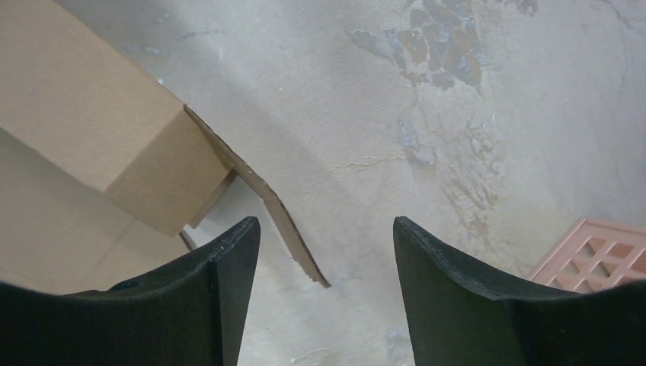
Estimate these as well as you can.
Moving the brown cardboard paper box at 119,168 which way, right or left, would make it more off-centre in the picture?
Answer:
left
To find the brown cardboard paper box at 119,168 in a copy of this photo flipped top-to-bottom, should you look on the left or right?
Answer:
left
